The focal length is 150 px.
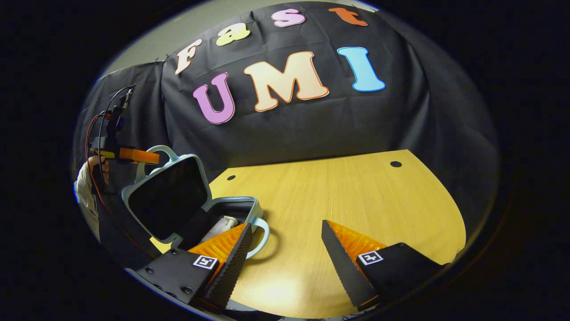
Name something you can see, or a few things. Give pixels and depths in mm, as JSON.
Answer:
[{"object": "counter", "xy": [339, 196], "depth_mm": 475}]

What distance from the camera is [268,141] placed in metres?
0.784

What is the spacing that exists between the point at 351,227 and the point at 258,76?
0.851 meters

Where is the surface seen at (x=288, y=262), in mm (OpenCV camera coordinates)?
(6, 280, 281)

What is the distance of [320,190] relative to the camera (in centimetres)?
53.7

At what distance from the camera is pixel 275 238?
367 mm

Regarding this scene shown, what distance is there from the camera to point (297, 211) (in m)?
0.458

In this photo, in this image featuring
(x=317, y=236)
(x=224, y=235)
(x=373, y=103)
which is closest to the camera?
(x=224, y=235)

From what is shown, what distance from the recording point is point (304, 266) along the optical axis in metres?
0.258

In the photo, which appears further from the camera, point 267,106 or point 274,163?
point 274,163

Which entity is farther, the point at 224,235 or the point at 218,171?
the point at 218,171

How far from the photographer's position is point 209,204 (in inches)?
17.99

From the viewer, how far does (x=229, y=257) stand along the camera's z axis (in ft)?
0.254

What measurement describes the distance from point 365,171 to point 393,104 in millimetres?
455

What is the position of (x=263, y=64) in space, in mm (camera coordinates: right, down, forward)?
(-120, -604, 574)

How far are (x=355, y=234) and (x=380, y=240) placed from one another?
279mm

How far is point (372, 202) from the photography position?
394mm

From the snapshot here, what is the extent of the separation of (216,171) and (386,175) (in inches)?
42.06
